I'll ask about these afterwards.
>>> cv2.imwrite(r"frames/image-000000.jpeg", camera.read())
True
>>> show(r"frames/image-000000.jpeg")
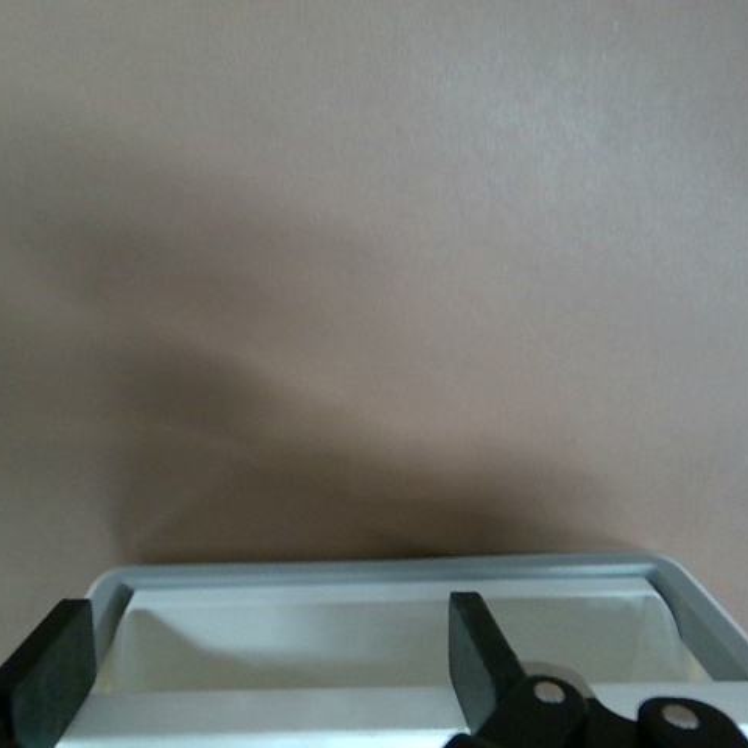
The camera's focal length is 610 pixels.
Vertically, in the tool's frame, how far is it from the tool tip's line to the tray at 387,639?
down 0.071 m

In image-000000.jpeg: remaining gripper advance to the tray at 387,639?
about 0.115 m

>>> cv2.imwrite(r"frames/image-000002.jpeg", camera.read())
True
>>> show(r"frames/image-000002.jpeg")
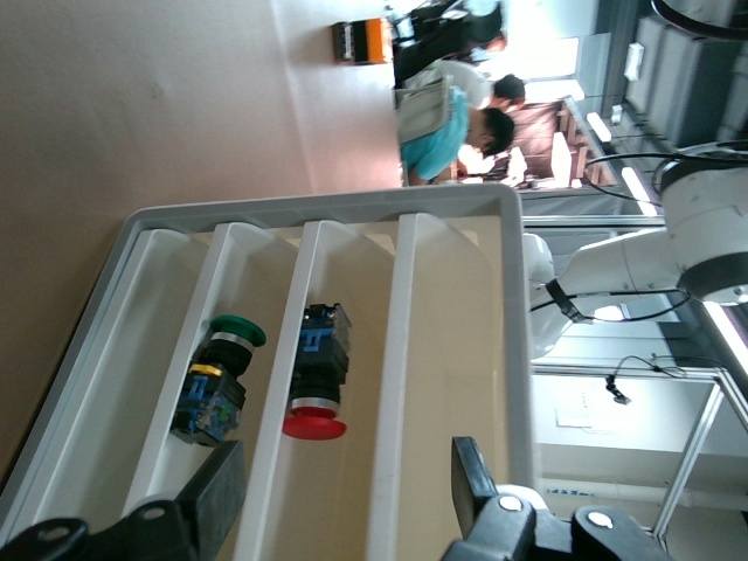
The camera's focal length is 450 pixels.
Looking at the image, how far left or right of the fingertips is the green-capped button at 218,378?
left 0.085 m

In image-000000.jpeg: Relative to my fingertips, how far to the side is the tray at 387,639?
right 0.045 m

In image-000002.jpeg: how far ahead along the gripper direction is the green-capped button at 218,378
about 0.106 m

